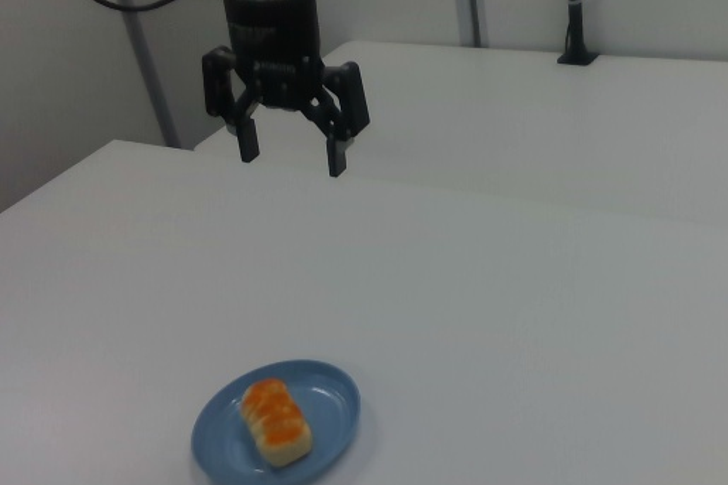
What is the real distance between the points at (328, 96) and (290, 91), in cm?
4.0
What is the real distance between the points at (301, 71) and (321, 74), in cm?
1.7
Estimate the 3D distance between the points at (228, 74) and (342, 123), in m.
0.119
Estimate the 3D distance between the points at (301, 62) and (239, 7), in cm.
6.8
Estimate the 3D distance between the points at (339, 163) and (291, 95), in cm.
7.5
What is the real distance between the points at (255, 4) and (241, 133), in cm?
13.0
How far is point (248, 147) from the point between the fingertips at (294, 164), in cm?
4.7
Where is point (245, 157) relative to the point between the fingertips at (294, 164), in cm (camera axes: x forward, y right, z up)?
0.2, -4.7, 0.7
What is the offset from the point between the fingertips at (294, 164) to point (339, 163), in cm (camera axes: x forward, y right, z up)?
-2.9, 4.6, -0.1
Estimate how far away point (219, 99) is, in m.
0.777
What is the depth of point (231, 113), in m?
0.781
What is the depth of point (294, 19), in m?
0.700
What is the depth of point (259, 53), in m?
0.706
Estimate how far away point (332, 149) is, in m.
0.763
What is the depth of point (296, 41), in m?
0.709
